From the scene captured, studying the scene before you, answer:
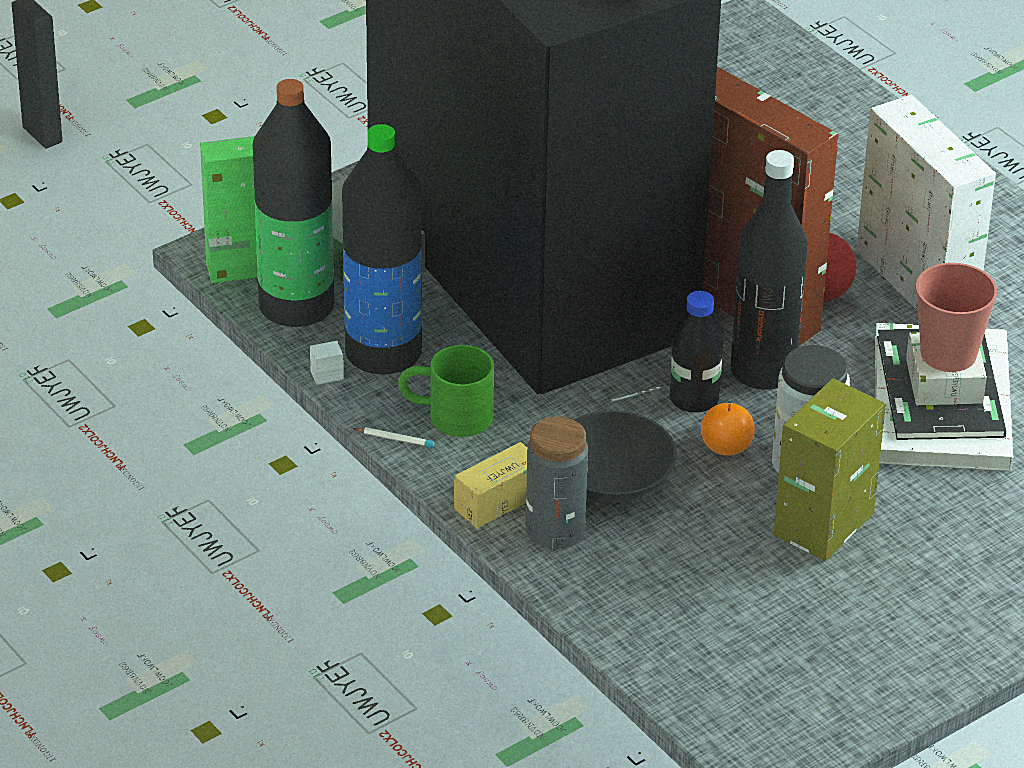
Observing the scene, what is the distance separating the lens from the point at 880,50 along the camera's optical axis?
6.045 m

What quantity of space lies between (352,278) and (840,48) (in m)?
2.106

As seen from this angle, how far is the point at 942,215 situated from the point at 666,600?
1.925 feet

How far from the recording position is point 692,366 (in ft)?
13.465

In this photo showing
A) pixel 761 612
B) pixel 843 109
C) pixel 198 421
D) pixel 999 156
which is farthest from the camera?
pixel 999 156

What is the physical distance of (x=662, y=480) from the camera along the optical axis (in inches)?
157.43

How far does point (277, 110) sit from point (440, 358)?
0.330 m

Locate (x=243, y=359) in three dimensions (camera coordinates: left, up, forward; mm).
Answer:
(396, 36, 5431)

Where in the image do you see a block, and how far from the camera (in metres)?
(326,362), 4.157 metres

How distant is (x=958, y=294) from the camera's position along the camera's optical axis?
13.484 feet

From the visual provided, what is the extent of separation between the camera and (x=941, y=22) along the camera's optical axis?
6.108 meters

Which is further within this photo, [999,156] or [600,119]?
[999,156]

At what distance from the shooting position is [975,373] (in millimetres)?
4096

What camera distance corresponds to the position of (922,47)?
6054mm

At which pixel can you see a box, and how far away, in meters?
(920, 196), 4.198 meters

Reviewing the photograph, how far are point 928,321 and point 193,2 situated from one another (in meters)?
2.358

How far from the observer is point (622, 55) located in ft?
12.842

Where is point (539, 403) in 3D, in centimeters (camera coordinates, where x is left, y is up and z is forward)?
(-3.1, -2.2, 415.6)

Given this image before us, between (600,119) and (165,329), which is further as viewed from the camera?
(165,329)
